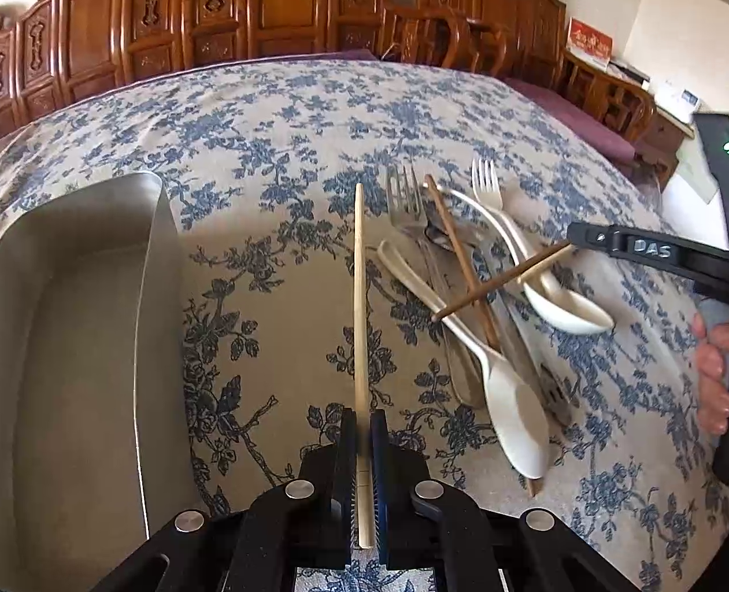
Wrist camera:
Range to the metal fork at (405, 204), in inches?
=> 10.1 in
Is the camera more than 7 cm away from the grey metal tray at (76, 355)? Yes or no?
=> yes
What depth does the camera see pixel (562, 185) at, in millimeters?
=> 330 mm
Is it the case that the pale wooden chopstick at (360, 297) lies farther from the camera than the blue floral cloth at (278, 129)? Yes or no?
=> no
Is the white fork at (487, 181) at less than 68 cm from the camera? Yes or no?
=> yes
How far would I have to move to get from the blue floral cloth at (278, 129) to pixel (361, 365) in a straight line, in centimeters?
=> 28.3 cm
